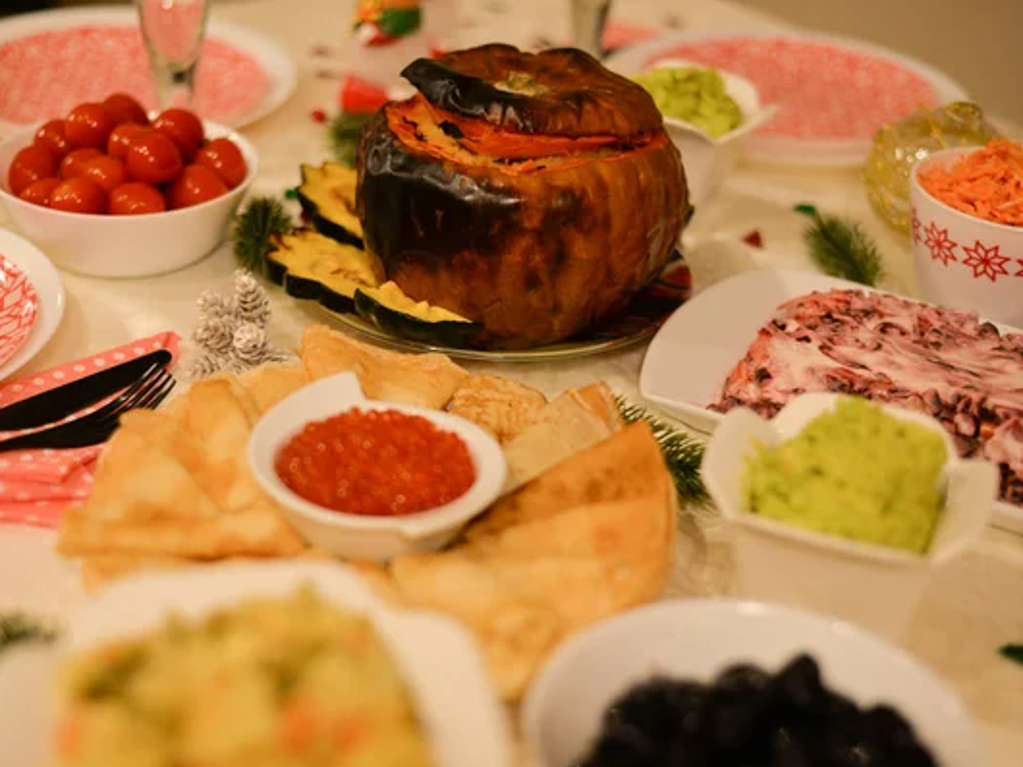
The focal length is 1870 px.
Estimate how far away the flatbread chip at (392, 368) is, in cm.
89.6
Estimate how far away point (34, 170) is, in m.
1.05
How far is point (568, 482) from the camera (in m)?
0.82
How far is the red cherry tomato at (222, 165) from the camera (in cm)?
107.4
